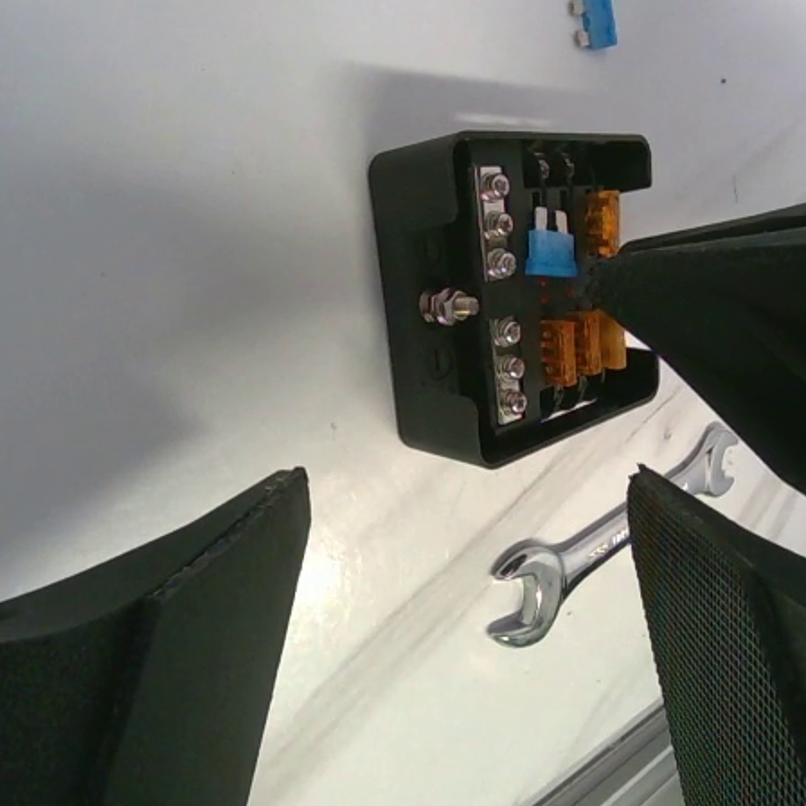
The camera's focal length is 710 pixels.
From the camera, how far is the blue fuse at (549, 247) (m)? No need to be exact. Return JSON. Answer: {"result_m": 0.20}
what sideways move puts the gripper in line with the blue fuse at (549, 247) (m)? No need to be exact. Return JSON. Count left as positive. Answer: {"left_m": -0.03}
